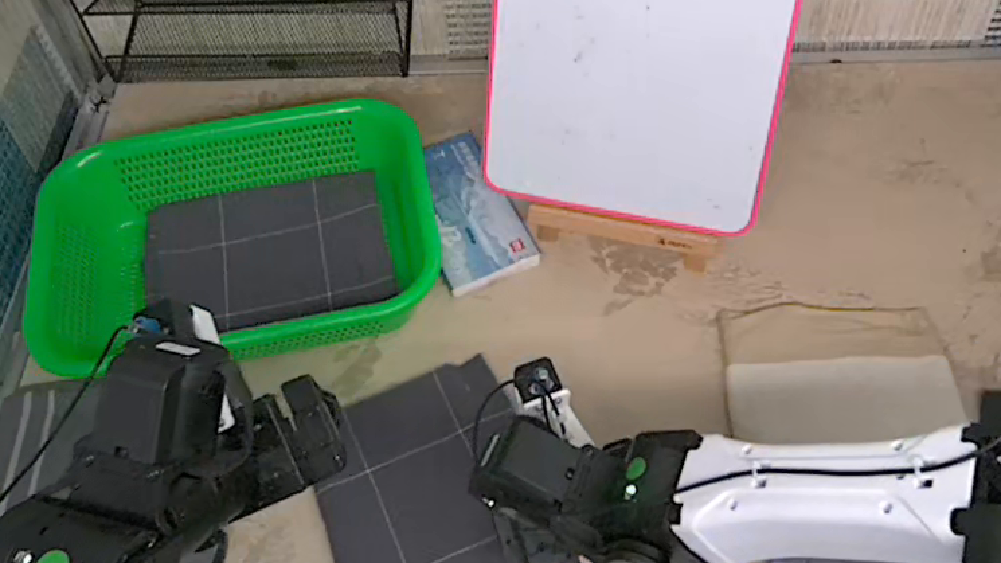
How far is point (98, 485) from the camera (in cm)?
52.7
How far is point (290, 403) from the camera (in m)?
0.672
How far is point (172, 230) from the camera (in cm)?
105.4
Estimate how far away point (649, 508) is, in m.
0.608
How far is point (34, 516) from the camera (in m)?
0.497
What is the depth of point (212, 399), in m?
0.557
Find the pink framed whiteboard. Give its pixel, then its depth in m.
(597, 50), 0.956 m
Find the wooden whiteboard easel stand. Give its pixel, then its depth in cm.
(696, 250), 99.9 cm
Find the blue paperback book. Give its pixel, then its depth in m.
(488, 241), 1.046 m
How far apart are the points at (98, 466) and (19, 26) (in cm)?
75.9
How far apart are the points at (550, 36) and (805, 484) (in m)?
0.525
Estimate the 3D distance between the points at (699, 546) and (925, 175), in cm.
66.3
